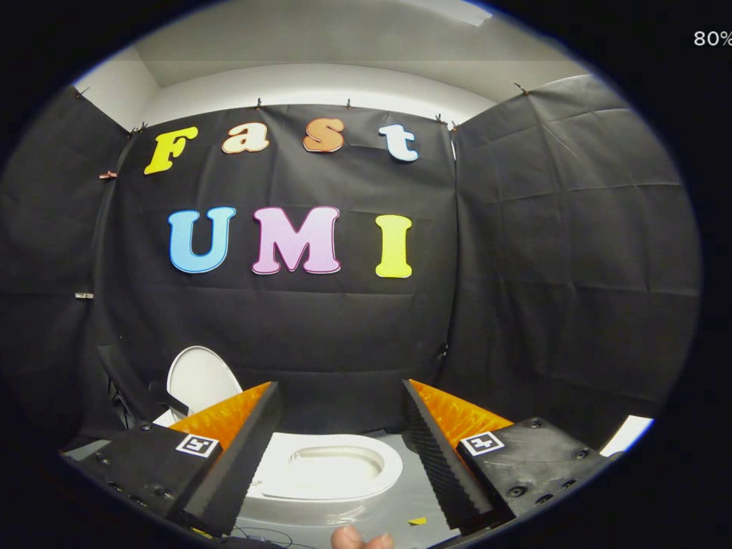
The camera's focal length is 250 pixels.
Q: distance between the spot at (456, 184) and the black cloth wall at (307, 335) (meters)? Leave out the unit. 1.082
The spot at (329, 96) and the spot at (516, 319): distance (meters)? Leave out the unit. 1.582
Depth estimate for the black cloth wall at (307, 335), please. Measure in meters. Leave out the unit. 0.977
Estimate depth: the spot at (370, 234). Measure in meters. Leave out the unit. 1.041
